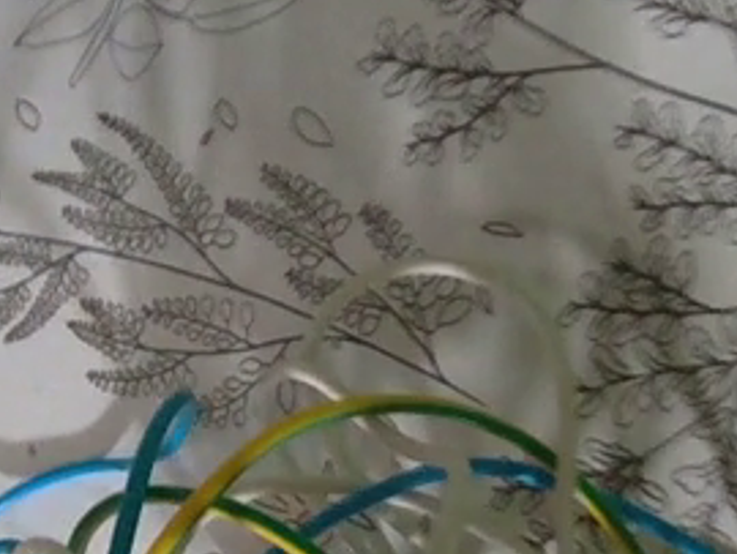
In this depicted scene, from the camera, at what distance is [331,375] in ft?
0.432

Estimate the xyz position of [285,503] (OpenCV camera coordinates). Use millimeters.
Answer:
(-10, 28, 132)

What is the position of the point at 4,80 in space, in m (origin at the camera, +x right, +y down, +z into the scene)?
(-0.051, -0.027, 0.165)

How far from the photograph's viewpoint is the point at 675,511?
0.356 ft

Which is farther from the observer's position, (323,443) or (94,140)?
(94,140)

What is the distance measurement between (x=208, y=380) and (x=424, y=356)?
3.1cm

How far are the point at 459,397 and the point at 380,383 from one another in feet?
0.035

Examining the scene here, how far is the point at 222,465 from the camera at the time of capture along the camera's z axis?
12.7cm

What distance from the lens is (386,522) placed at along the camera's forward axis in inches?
4.93

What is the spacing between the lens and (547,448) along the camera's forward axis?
116mm

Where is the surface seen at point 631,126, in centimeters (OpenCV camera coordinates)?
(2.9, -1.6, 11.7)

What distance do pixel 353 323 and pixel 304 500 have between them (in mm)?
23

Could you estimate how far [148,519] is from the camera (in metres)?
0.142

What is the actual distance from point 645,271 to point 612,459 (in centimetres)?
2.1

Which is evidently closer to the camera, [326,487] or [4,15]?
[326,487]

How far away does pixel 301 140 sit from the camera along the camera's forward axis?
0.138 meters

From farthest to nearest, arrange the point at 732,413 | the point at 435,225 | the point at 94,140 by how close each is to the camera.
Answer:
the point at 94,140 → the point at 435,225 → the point at 732,413

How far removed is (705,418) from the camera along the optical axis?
0.355 ft

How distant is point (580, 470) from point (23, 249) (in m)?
0.088

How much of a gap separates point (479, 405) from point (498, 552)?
0.017 metres

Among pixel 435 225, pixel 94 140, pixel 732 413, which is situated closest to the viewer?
pixel 732 413

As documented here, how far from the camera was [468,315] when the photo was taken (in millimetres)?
124
